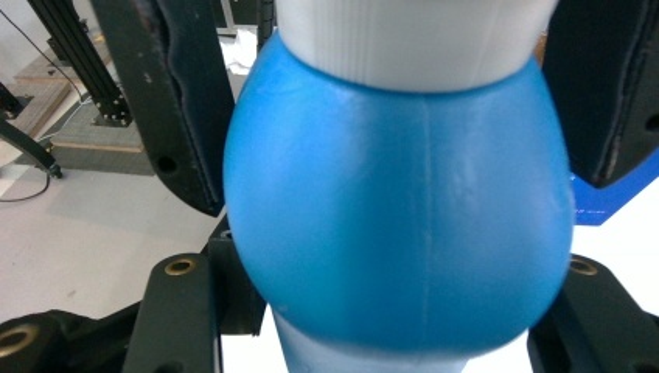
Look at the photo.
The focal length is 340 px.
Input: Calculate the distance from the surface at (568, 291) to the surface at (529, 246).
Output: 0.025 m.
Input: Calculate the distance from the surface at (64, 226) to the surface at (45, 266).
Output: 0.152 m.
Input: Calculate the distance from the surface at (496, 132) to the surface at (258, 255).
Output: 0.044 m.
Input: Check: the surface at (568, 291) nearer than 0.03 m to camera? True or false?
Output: False.
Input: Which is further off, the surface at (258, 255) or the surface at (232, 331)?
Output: The surface at (232, 331).
